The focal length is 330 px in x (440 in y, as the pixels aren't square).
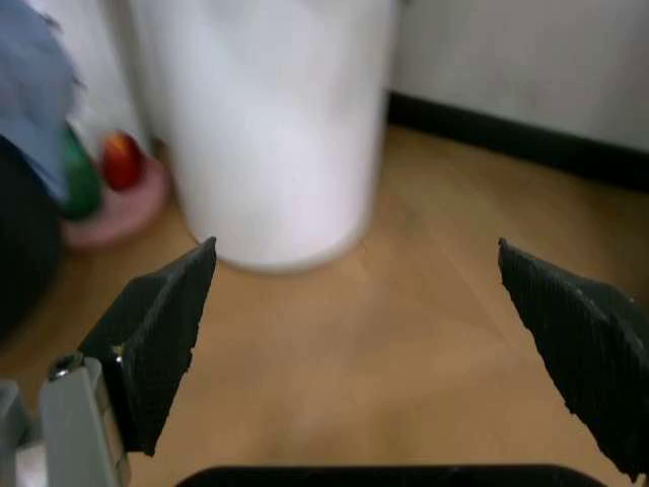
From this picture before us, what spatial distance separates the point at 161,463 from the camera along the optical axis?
12.53 inches

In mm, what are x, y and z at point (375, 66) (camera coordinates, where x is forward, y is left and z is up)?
(423, -70, 173)

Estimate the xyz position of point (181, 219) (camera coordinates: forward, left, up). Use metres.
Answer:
(0.548, 0.235, 0.033)

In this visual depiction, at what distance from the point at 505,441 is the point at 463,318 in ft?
0.422

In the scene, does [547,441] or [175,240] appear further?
[175,240]

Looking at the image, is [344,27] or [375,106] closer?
[344,27]

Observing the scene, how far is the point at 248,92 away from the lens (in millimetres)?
384

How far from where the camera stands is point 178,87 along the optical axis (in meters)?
0.406

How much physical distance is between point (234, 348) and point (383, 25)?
1.136ft

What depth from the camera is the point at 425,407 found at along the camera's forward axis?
0.360 meters

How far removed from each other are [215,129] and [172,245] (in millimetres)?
178

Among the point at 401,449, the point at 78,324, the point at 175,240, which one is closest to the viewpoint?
the point at 401,449

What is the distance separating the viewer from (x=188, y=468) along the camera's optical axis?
31.7 centimetres

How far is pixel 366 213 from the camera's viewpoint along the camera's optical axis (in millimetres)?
552

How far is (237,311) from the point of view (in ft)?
1.432

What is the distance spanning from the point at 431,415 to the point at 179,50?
0.419 meters

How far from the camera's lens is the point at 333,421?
0.347 meters

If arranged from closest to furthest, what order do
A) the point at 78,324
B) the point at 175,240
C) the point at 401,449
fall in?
1. the point at 401,449
2. the point at 78,324
3. the point at 175,240

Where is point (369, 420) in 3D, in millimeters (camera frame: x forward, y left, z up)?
(349, -51, -139)

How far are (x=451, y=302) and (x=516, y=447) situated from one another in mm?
155

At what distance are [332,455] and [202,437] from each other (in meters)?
0.133

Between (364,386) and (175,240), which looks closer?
(364,386)

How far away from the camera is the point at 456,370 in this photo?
1.274 feet
